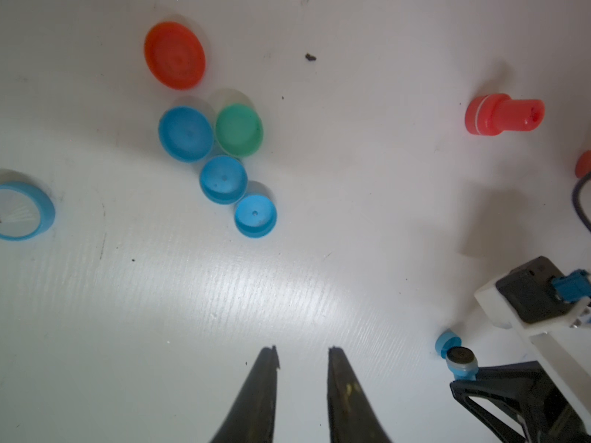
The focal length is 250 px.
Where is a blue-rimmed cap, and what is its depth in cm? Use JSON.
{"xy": [12, 211], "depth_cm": 11.7}
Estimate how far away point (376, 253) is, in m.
0.195
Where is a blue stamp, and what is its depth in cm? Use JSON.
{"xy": [459, 359], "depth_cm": 24.3}
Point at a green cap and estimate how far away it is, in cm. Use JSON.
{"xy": [239, 130], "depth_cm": 13.8}
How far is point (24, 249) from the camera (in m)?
0.127
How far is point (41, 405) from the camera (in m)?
0.152
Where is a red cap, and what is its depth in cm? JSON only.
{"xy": [174, 56], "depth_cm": 12.1}
